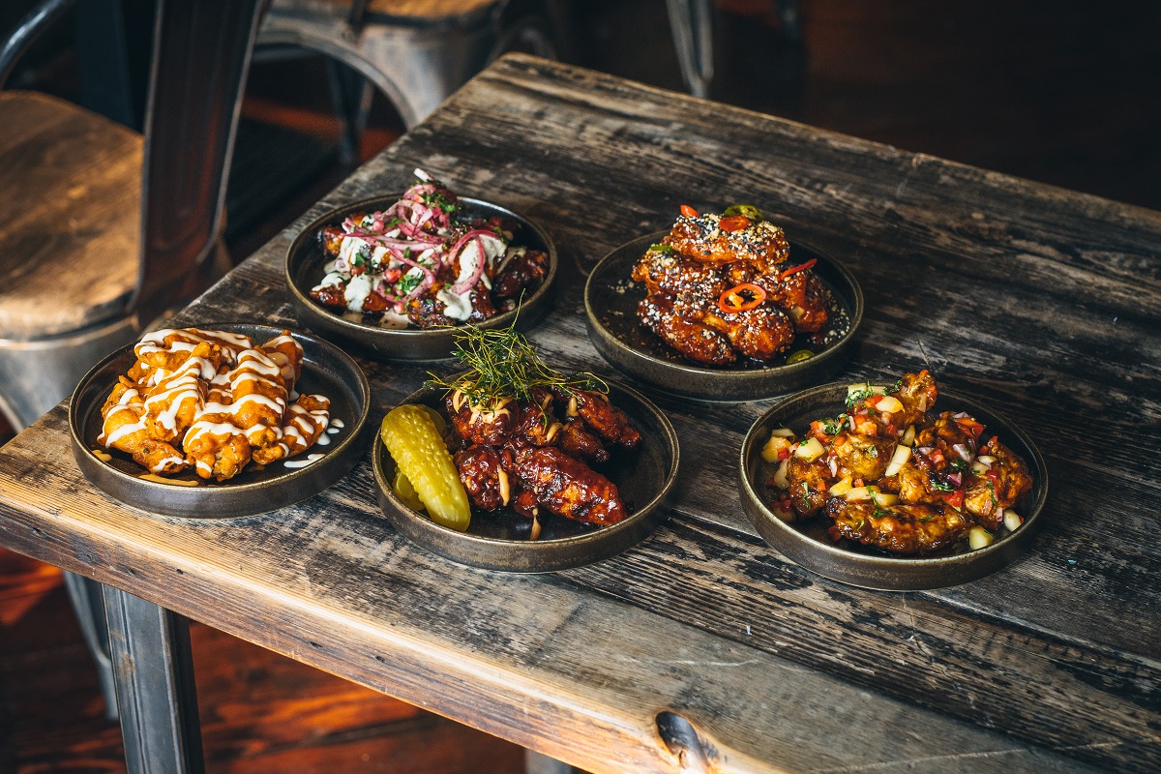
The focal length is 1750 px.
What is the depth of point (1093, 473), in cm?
119.9
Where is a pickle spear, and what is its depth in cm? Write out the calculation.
Pixel: (426, 464)
Edge pixels: (395, 408), (463, 530)
Span in pixels = sqrt((463 - 395)^2 + (530 - 408)^2) = 140 px
Real span: about 9.0 cm
Distance from the camera = focal length * real span / span in pixels = 1750 * 9.0 / 140 = 112.5 cm
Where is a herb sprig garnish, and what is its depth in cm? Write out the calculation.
Pixel: (506, 368)
Edge pixels: (430, 375), (606, 387)
Span in pixels = sqrt((606 - 430)^2 + (387 - 375)^2) = 176 px
Real span: about 12.0 cm
Distance from the camera = focal length * real span / span in pixels = 1750 * 12.0 / 176 = 119.3 cm
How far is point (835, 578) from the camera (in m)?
1.108
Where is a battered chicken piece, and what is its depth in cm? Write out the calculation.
Pixel: (899, 524)
Edge pixels: (826, 514), (969, 529)
Span in pixels = sqrt((969 - 826)^2 + (529 - 514)^2) = 144 px
Real span: about 9.1 cm
Distance from the camera = focal length * real span / span in pixels = 1750 * 9.1 / 144 = 110.6 cm
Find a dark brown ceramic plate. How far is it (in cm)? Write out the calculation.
Pixel: (863, 557)
Edge pixels: (739, 485), (1034, 527)
Span in pixels = sqrt((1034 - 739)^2 + (527 - 485)^2) = 298 px
Real span: about 18.9 cm
Distance from the camera = focal length * real span / span in pixels = 1750 * 18.9 / 298 = 111.0 cm
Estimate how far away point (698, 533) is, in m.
1.145
